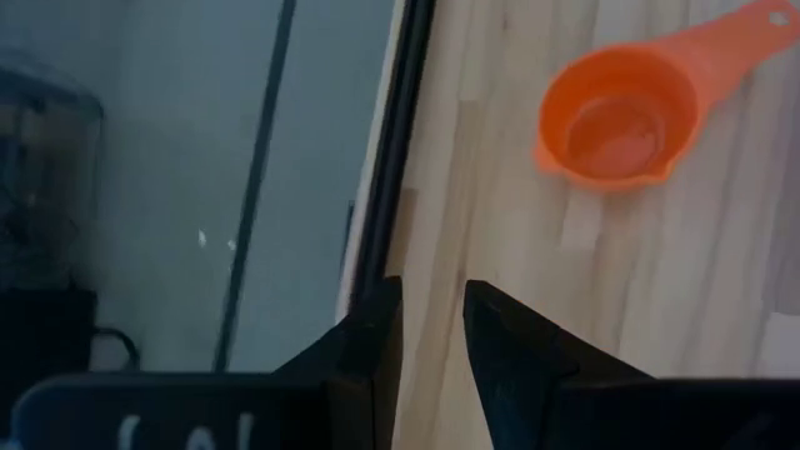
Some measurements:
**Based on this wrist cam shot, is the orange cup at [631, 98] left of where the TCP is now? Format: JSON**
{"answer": false}

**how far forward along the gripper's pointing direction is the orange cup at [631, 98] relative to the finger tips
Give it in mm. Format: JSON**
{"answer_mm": 187}

